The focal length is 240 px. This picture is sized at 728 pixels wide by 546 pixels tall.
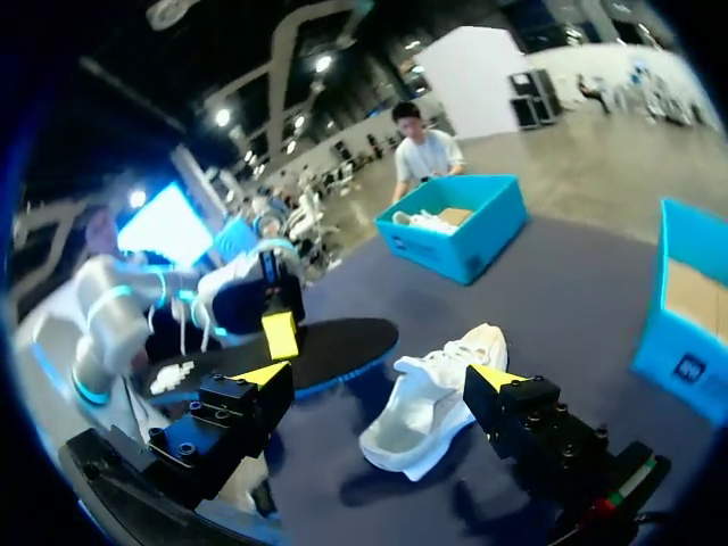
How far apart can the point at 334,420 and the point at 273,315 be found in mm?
352

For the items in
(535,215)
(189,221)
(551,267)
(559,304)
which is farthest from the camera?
(189,221)

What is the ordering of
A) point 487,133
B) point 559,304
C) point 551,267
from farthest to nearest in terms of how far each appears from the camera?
point 487,133, point 551,267, point 559,304

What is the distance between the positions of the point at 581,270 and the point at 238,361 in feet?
1.948

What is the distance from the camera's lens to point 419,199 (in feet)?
2.679

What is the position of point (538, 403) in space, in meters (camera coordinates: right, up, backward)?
(0.057, -0.044, -0.064)

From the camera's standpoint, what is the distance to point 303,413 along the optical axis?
0.476 metres

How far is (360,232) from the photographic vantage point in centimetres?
356.3

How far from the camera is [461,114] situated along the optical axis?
4.661 m

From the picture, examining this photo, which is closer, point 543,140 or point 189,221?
point 189,221

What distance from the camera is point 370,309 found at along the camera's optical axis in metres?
0.659

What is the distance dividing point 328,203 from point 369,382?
6.516m

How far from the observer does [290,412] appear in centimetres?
49.2

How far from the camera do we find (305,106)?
5.738m

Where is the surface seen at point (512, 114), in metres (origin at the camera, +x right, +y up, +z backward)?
(3.006, 3.748, -3.843)

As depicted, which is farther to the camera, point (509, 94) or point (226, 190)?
point (226, 190)

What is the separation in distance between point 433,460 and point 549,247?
1.715ft

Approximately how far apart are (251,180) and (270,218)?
13.508 ft

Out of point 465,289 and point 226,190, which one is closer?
point 465,289

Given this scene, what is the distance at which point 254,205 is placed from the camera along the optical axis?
3.041 m

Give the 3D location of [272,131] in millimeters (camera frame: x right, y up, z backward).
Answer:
(-3216, 4447, -5655)

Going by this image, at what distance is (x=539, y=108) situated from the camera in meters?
3.491

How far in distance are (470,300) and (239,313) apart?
446 mm
